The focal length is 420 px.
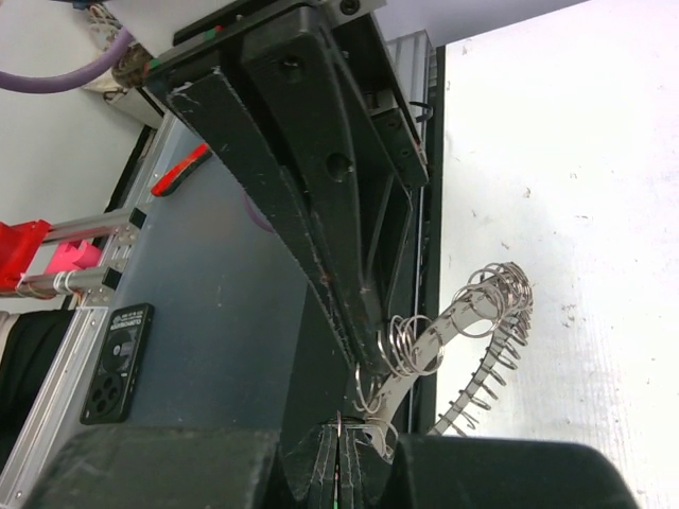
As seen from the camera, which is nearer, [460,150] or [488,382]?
[488,382]

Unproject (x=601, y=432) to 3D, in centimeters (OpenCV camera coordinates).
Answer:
(19.9, 13.5, 31.1)

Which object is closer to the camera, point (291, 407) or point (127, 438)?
point (127, 438)

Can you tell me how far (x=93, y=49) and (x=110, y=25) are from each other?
16.7 cm

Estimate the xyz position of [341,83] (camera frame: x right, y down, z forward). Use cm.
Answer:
(0.1, -5.1, 12.4)

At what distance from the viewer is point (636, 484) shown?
0.288 m

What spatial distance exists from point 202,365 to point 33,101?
2.151 m

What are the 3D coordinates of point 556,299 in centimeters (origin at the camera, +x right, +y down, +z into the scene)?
(19.6, 4.2, 37.2)

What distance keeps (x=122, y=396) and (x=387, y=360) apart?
1.610 feet

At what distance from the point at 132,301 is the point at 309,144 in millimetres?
606

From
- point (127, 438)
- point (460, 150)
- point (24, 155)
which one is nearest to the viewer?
point (127, 438)

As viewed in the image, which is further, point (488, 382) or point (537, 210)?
point (537, 210)

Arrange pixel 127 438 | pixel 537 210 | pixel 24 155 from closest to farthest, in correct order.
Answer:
pixel 127 438 < pixel 537 210 < pixel 24 155

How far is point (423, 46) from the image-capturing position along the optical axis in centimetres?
62.7

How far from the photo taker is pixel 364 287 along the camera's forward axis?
14.2cm

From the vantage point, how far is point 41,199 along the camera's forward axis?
199.4 cm

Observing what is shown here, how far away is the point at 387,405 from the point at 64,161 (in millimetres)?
2460

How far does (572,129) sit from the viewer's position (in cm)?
44.7

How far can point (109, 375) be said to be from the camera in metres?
0.548

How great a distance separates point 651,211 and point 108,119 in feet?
8.657

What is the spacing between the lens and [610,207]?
0.389 m

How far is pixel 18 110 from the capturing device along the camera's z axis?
1928 mm

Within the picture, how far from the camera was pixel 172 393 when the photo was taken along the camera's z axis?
511 millimetres
